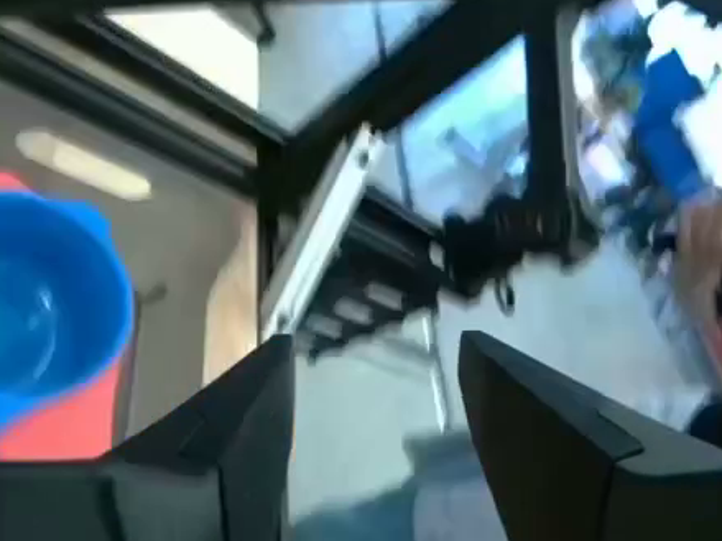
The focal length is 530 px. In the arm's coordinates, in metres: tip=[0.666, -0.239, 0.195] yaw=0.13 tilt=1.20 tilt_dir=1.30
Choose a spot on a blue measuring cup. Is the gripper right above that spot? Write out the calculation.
Blue measuring cup: at (32, 298)
Going straight down, the gripper lands at: (34, 517)
Gap right in the picture ≈ -0.038 m
Gap up in the picture ≈ 0.071 m
Picture right, in the arm's axes = (cos(yaw), sin(yaw)) = (cos(0.13), sin(0.13)) = (0.992, 0.130)
Picture up, in the arm's axes = (-sin(yaw), cos(yaw)) = (-0.130, 0.992)
Move = gap right × picture right + gap up × picture up = -0.038 × (0.992, 0.130) + 0.071 × (-0.130, 0.992) = (-0.047, 0.065) m
New position = tip + move = (0.666, -0.239) + (-0.047, 0.065) = (0.619, -0.174) m
Length of the move = √((-0.047)² + 0.065²) = 0.080 m
Lined up (within 0.02 m)? 0.080 ≥ 0.02, so no
